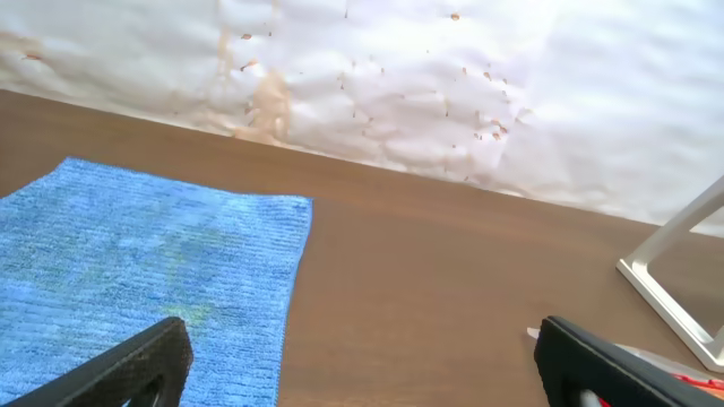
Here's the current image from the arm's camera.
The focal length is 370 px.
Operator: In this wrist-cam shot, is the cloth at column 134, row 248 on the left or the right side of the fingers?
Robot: Left.
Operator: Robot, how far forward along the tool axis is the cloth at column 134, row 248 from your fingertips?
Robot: 7.8 inches.
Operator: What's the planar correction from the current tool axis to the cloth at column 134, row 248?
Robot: Left 8.5 inches, down 4.4 inches.
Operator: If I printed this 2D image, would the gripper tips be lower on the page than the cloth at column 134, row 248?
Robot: Yes.
